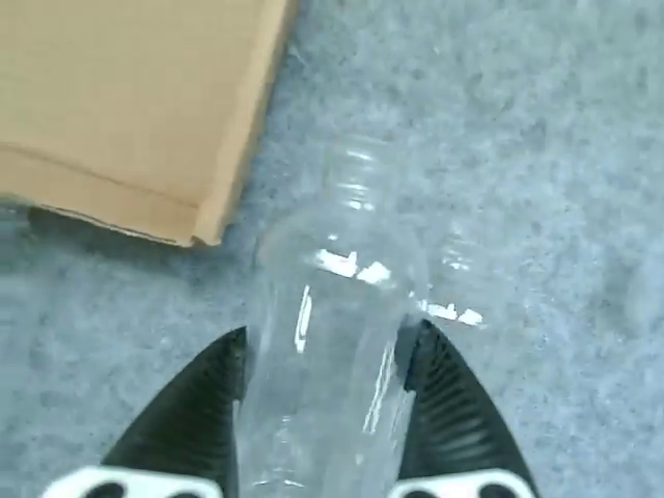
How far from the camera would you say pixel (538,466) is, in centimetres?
18.0 cm

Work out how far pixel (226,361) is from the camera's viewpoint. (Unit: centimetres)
10.9 cm

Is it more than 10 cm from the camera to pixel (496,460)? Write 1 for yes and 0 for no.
0

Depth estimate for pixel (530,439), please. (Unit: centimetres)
17.8 cm

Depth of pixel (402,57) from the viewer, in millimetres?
149 mm

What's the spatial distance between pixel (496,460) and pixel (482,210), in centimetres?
9.5 cm

